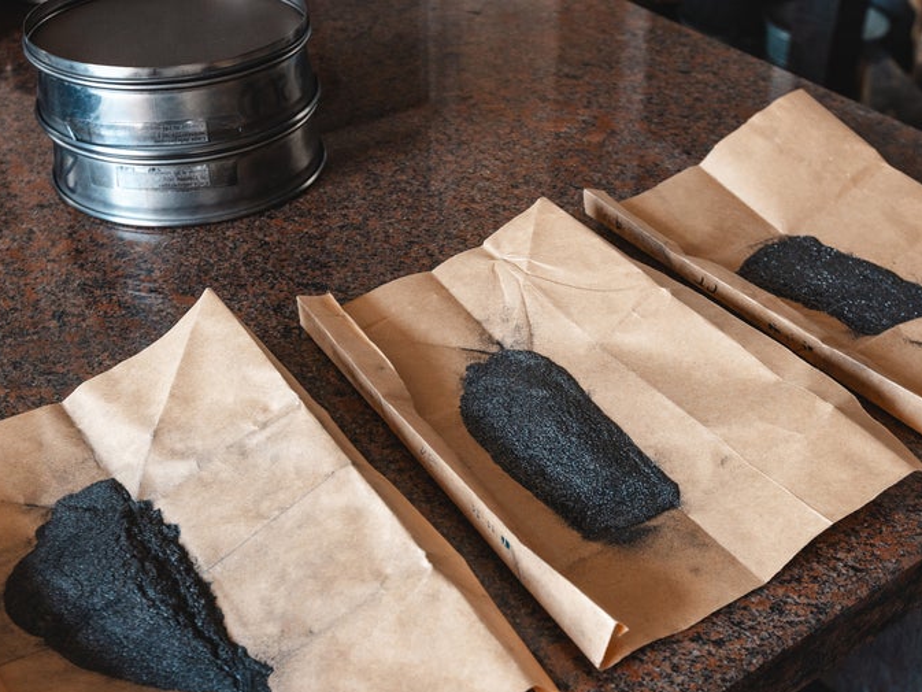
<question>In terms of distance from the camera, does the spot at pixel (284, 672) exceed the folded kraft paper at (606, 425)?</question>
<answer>No.</answer>
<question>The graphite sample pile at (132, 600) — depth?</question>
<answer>~0.854 metres.</answer>
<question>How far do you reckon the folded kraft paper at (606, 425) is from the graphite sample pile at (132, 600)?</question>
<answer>~0.274 metres.</answer>
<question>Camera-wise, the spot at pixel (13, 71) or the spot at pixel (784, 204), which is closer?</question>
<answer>The spot at pixel (784, 204).</answer>
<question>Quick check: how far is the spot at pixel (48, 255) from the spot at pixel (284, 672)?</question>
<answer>~0.437 metres.</answer>
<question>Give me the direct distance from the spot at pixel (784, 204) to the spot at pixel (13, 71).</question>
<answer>~0.652 metres.</answer>
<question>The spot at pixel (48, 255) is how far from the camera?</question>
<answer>~1.129 metres.</answer>
